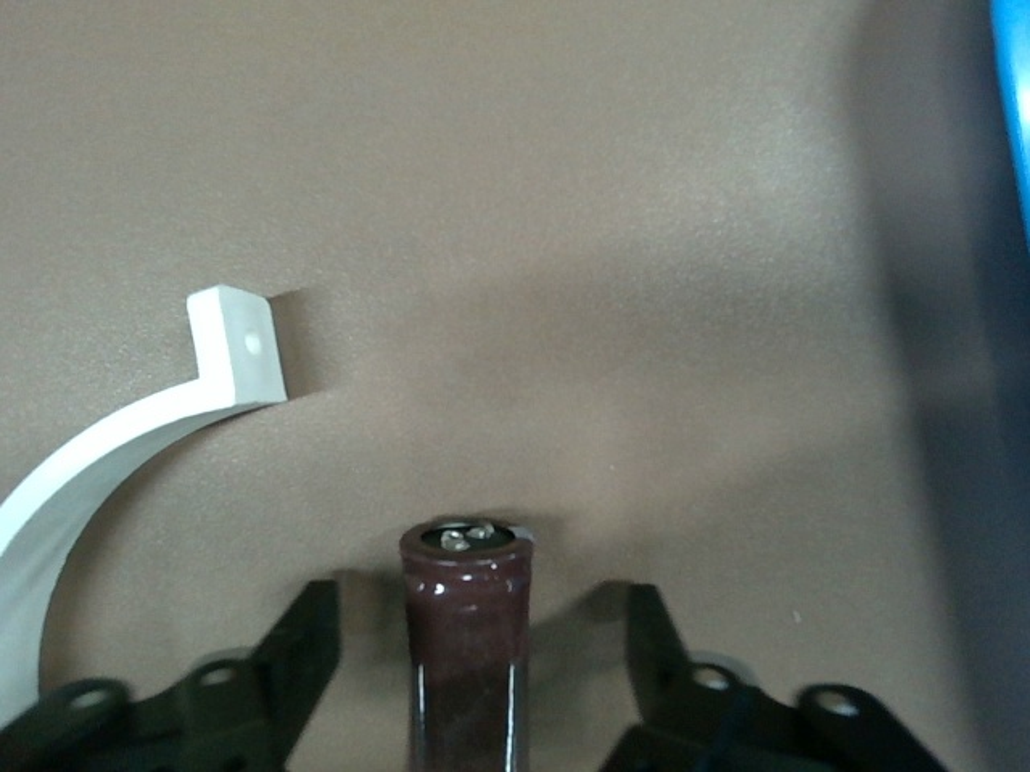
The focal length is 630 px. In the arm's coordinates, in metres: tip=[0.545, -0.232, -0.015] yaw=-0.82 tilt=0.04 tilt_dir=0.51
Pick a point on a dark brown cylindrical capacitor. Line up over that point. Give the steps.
Dark brown cylindrical capacitor: pixel (467, 570)
Spot straight below the gripper: (481, 628)
Offset right in the picture ≈ 0.000 m
Offset up in the picture ≈ 0.026 m
Picture right, in the arm's axes = (cos(yaw), sin(yaw)) = (cos(-0.82), sin(-0.82)) = (0.682, -0.731)
Picture up, in the arm's axes = (-sin(yaw), cos(yaw)) = (0.731, 0.682)
Move = offset right × picture right + offset up × picture up = 0.000 × (0.682, -0.731) + 0.026 × (0.731, 0.682) = (0.019, 0.018) m
Target = tip + move = (0.545, -0.232) + (0.019, 0.018) = (0.564, -0.214) m
Distance to move = √(0.019² + 0.018²) = 0.026 m
Lined up before moving (within 0.02 m)? 0.026 ≥ 0.02, so no
